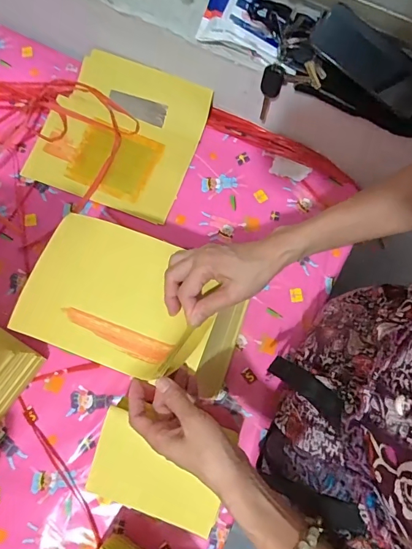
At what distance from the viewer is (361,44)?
1.892 ft

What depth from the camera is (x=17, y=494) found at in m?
0.537

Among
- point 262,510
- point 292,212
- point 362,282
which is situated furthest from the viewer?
point 362,282

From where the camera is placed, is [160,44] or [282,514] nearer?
[282,514]

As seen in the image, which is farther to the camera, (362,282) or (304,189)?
(362,282)

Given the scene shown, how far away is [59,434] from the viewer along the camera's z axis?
22.02 inches

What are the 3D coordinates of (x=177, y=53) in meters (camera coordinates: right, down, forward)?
(-0.044, -0.342, 0.624)

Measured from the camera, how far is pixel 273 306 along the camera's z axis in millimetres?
614

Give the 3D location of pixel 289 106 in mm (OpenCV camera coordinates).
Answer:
(122, -248, 595)

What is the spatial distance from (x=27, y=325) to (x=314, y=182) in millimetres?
483

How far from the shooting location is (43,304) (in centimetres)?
47.9

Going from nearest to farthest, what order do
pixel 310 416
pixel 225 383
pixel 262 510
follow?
pixel 262 510 < pixel 310 416 < pixel 225 383

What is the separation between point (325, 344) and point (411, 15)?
0.435m

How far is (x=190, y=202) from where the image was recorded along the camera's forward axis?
0.662 m

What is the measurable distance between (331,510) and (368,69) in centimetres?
59.0

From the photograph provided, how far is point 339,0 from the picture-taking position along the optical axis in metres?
0.537

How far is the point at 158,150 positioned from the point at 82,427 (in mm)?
452

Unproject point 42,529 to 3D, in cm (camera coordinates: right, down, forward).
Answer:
(-21.2, 33.0, 52.4)

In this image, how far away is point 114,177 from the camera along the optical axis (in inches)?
26.49

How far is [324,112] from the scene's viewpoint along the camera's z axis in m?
0.567

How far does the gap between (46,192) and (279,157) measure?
385 millimetres

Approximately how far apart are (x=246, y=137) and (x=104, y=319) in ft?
1.312

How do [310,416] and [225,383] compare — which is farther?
[225,383]
